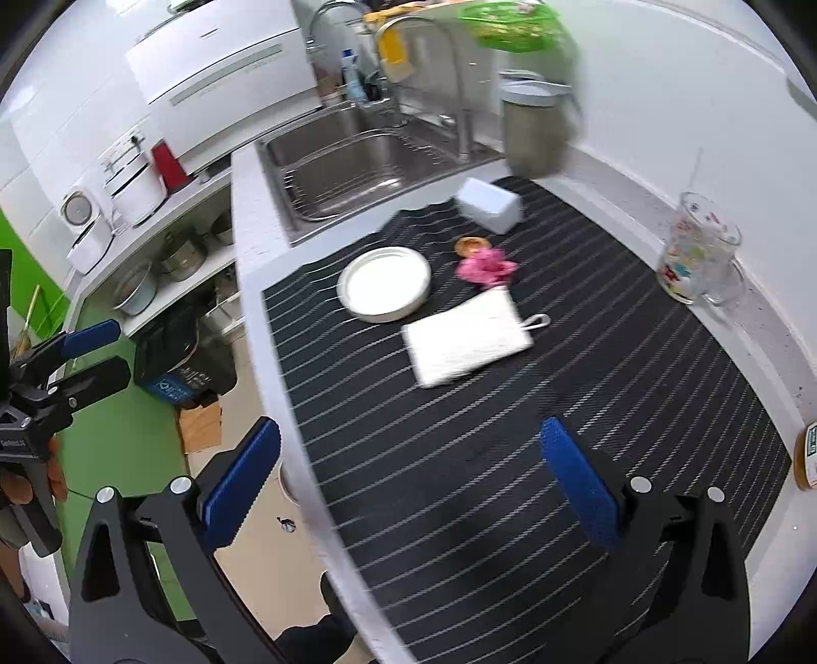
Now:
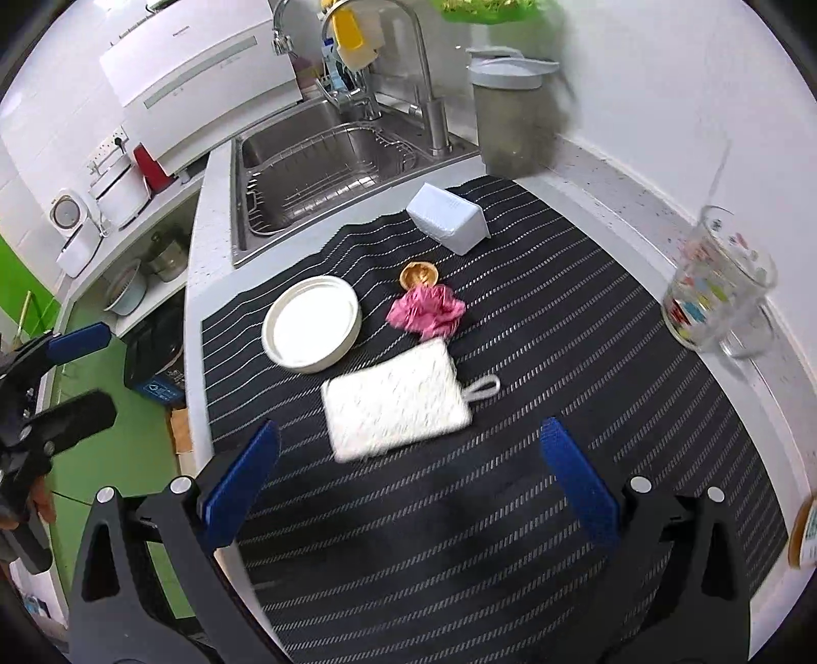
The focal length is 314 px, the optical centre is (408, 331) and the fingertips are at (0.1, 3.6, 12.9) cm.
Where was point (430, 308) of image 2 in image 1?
[490, 266]
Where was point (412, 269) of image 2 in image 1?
[466, 242]
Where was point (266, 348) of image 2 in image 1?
[346, 304]
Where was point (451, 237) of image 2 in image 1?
[495, 219]
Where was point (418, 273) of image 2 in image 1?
[471, 245]
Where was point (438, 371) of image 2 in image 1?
[504, 309]
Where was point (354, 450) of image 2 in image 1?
[439, 376]
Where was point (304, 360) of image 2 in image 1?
[384, 310]
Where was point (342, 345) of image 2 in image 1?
[419, 296]
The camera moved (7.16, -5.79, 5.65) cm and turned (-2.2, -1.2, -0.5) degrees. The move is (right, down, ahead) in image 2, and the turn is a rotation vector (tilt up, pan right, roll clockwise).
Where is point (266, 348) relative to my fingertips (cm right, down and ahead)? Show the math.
In image 1: (346, 304)
Lens distortion: too large to triangulate
Estimated depth ≈ 26.5 cm
Right of the camera ≈ -12.9 cm
Down from the camera ≈ 1.6 cm
From the fingertips = (right, down, depth) − fingertips = (-12.9, 1.6, 26.5) − (0.1, 3.6, 12.9) = (-13.0, -2.0, 13.6) cm
Between the fingers? no
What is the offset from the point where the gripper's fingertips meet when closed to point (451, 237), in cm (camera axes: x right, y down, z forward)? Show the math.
In image 1: (495, 219)
Lens distortion: too large to triangulate
Estimated depth ≈ 27.5 cm
Right of the camera ≈ 3.9 cm
Down from the camera ≈ -8.5 cm
From the fingertips = (right, down, depth) − fingertips = (3.9, -8.5, 27.5) − (0.1, 3.6, 12.9) = (3.8, -12.1, 14.6) cm
Between the fingers? no
